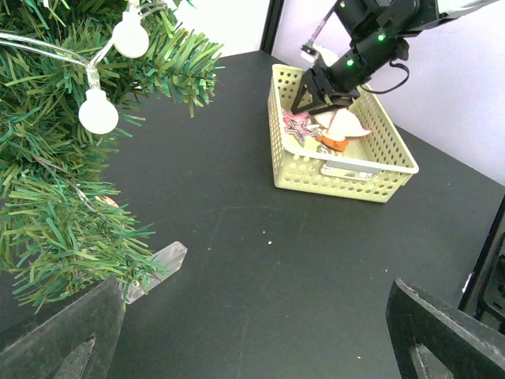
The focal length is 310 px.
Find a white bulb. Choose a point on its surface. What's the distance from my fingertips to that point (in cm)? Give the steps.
Where the fingertips would meet: pixel (255, 298), depth ≈ 9.6 cm
White bulb: pixel (99, 116), depth ≈ 13.3 cm
Ahead = object depth - fingertip depth = 13.3 - 9.6 = 3.7 cm
Right of the fingertips ≈ -6.8 cm
Down from the fingertips ≈ -6.6 cm
Straight-line distance = √(ahead² + right² + down²) = √(3.7² + (-6.8)² + (-6.6)²) = 10.2 cm
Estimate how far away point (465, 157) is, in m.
0.708
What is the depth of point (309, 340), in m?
0.322
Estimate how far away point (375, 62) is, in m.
0.474
